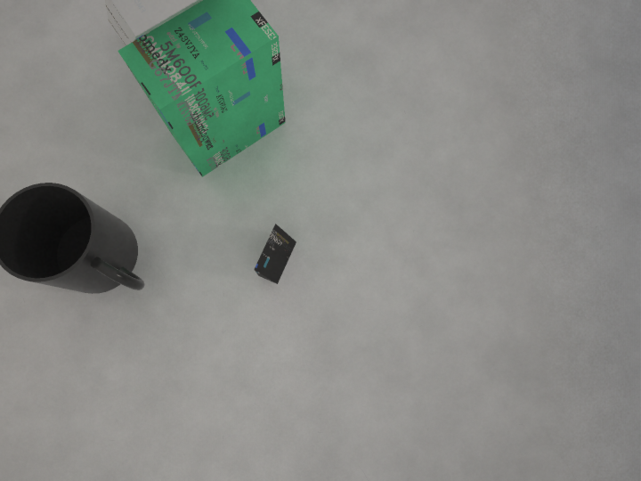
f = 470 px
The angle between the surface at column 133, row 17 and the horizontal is 36°.
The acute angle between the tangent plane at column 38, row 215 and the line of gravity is 0°.
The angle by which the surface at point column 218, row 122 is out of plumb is 0°.
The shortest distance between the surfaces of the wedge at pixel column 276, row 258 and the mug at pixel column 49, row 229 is 10.5 cm.
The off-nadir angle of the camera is 12°.
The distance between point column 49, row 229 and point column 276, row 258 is 22.9 cm.
